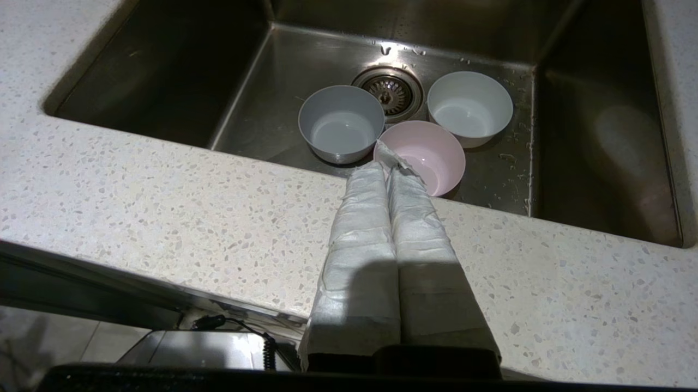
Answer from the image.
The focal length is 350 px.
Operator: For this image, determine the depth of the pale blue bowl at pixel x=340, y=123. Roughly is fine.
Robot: Looks like 21in.
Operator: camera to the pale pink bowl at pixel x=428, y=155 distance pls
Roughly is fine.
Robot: About 19in from the camera.
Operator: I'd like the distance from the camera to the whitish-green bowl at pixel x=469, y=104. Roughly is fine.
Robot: The camera is 21in from the whitish-green bowl at pixel x=469, y=104.
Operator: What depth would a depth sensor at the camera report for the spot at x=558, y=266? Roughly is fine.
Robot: The camera is 8in from the spot at x=558, y=266.
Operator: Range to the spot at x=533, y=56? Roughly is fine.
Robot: Depth: 22in.
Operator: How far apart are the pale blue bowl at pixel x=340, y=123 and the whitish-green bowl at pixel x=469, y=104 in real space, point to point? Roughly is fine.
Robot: Best guess: 8in.
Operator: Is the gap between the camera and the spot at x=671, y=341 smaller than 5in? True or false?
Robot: False
